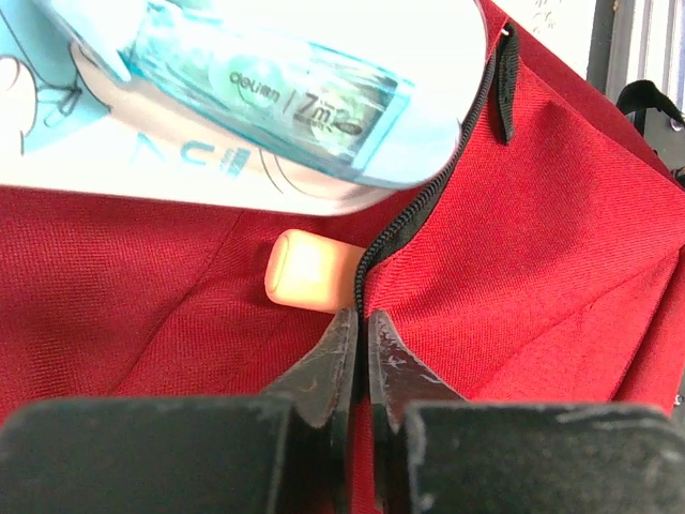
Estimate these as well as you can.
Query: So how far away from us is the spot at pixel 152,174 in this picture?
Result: 93 mm
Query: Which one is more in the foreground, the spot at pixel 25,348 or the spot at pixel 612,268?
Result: the spot at pixel 25,348
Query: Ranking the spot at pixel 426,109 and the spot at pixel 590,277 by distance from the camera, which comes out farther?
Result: the spot at pixel 590,277
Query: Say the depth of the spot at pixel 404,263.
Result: 166 mm
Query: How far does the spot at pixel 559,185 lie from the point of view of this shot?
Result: 194 mm
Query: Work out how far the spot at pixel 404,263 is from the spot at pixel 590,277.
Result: 87 mm
